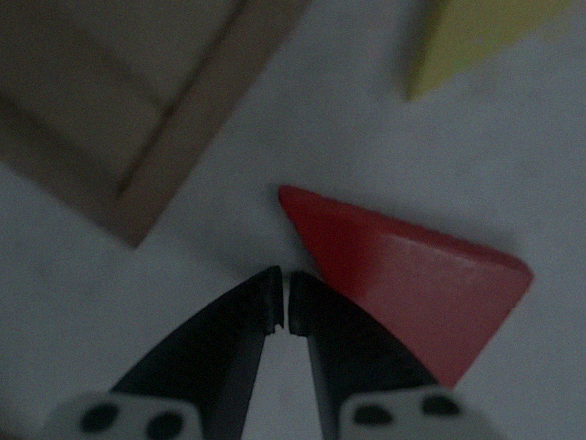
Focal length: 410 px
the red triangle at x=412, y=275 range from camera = 4.5 inches
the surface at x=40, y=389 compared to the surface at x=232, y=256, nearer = the surface at x=232, y=256
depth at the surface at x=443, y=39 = 3.4 inches
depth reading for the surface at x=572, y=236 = 4.4 inches
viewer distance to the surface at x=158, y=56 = 3.9 inches
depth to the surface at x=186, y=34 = 3.8 inches
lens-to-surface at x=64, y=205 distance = 4.4 inches
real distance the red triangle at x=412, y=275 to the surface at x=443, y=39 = 2.3 inches
